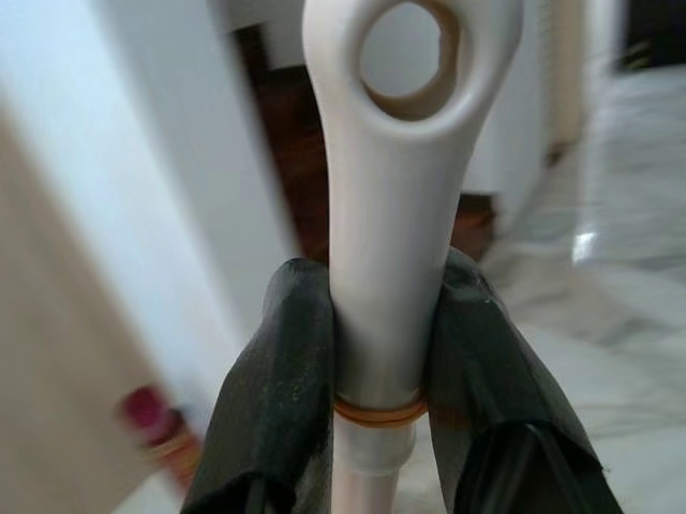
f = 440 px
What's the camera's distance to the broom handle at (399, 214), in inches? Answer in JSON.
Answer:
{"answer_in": 2.5}
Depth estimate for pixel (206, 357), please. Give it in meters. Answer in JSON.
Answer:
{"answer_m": 0.819}
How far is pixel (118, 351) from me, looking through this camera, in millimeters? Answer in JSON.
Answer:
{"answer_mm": 927}
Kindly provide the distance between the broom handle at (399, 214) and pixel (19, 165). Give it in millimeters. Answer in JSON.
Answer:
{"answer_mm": 948}
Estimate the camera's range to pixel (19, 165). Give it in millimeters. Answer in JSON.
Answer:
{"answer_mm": 788}
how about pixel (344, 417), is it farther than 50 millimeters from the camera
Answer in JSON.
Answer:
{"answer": true}
